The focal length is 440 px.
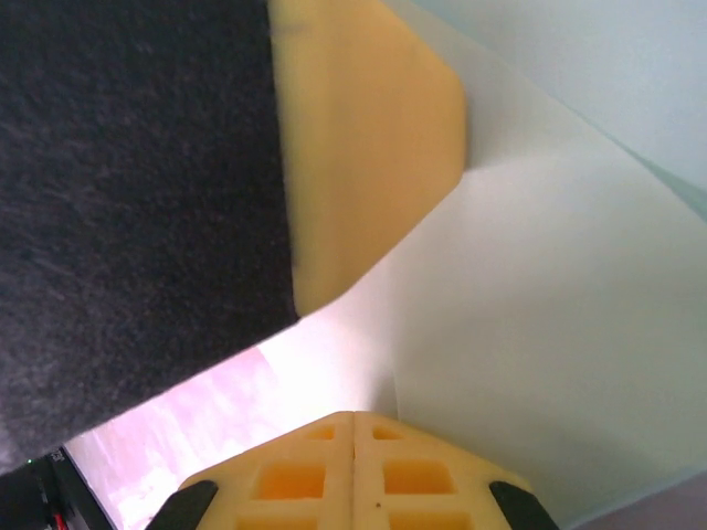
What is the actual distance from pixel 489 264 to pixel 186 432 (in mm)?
140

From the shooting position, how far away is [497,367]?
0.242ft

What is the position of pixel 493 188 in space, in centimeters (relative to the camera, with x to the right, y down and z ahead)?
(2.2, -1.3, 6.9)

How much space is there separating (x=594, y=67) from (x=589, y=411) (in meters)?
0.049

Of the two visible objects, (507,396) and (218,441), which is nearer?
(507,396)

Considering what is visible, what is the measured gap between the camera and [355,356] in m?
0.096

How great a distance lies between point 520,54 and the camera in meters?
0.062

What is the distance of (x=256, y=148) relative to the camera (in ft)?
0.099

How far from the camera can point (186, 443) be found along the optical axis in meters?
0.164

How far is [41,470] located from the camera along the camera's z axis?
0.303 metres

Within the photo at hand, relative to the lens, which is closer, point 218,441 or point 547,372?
point 547,372

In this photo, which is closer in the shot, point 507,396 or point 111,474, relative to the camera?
point 507,396

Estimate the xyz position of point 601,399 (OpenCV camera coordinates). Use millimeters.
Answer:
(37, 19, 64)

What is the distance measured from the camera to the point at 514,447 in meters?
0.074

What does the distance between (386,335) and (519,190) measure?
0.038 m

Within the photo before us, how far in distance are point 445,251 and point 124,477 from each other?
9.12 inches

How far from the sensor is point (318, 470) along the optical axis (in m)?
0.070

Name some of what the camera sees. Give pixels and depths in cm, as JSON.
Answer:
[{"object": "pale paper", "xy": [552, 332], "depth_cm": 6.7}]
